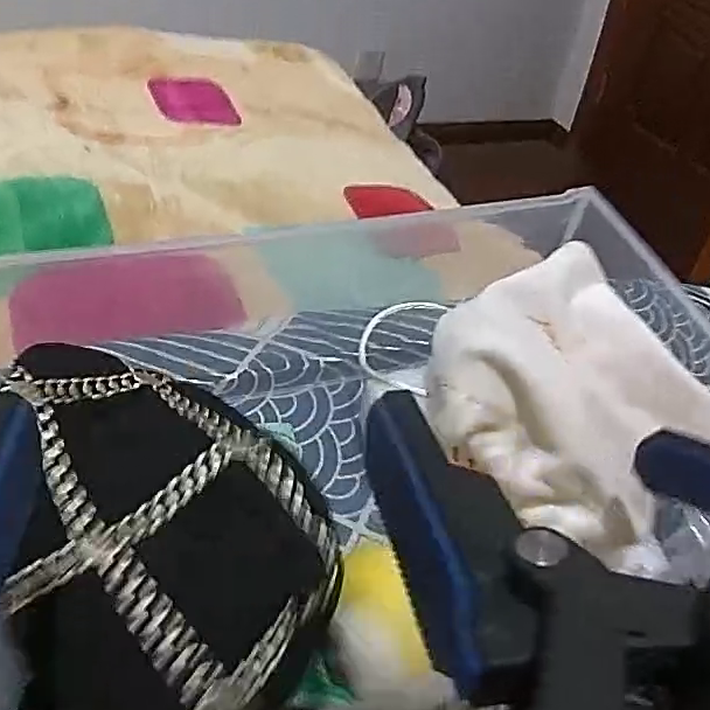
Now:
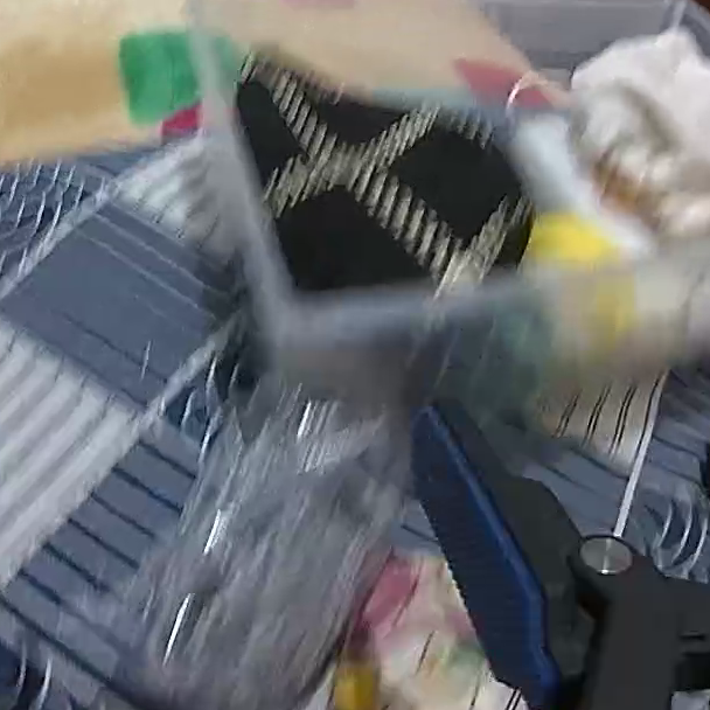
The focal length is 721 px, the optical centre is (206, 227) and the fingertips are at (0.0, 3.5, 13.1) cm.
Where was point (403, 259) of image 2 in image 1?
[152, 676]
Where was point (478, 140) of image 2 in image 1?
[281, 485]
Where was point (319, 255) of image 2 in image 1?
[57, 662]
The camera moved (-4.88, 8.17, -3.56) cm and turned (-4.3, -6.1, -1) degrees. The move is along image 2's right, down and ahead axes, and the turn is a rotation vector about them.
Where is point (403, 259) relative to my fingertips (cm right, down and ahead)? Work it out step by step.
Same point in image 1: (152, 676)
Lens distortion: too large to triangulate
Depth by eye ≈ 17.9 cm
Right of the camera = (x − centre x) × depth ÷ focal length = (403 − 206) × 17.9 ÷ 721 = 4.9 cm
Down from the camera = (y − centre y) × depth ÷ focal length = (259 − 227) × 17.9 ÷ 721 = 0.8 cm
Offset = (right, down, depth) − fingertips = (4.9, 0.8, 17.9) − (0.0, 3.5, 13.1) = (4.9, -2.7, 4.8) cm
Between the fingers? no
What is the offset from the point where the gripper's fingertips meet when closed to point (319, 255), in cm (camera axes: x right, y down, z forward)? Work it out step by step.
Same point in image 1: (57, 662)
Lens distortion: too large to triangulate
Depth by eye ≈ 18.2 cm
Right of the camera = (x − centre x) × depth ÷ focal length = (319 − 206) × 18.2 ÷ 721 = 2.9 cm
Down from the camera = (y − centre y) × depth ÷ focal length = (255 − 227) × 18.2 ÷ 721 = 0.7 cm
Offset = (right, down, depth) − fingertips = (2.9, 0.7, 18.2) − (0.0, 3.5, 13.1) = (2.9, -2.8, 5.1) cm
Between the fingers? no
